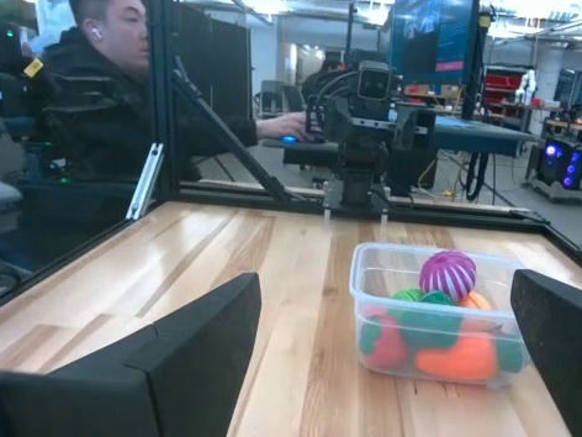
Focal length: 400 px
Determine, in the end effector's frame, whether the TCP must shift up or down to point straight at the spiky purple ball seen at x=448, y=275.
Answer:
down
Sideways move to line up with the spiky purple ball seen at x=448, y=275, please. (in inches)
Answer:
right by 3.2 in
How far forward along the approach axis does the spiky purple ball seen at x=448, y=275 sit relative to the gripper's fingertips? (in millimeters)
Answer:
233 mm
